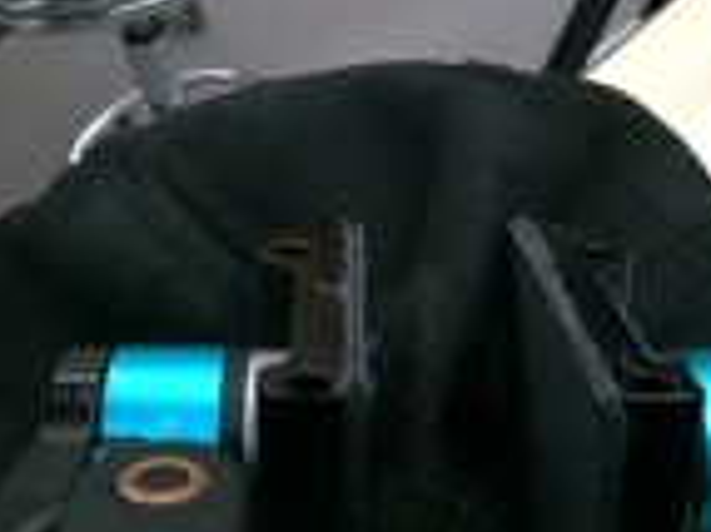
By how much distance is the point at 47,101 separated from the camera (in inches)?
65.34

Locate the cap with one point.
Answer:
(420, 176)

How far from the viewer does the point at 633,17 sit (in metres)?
1.559

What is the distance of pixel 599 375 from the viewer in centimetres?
8.1

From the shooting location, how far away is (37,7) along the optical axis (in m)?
0.995

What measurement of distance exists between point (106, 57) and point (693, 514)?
1.730m

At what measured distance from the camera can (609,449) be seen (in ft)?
0.256

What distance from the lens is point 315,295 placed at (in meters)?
0.092

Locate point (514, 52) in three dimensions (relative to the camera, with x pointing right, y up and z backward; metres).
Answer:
(0.231, 0.312, -1.581)

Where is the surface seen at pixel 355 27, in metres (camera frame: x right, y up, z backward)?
(-0.001, 0.372, -1.682)

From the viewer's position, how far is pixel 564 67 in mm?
1444

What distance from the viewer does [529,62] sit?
5.131 feet
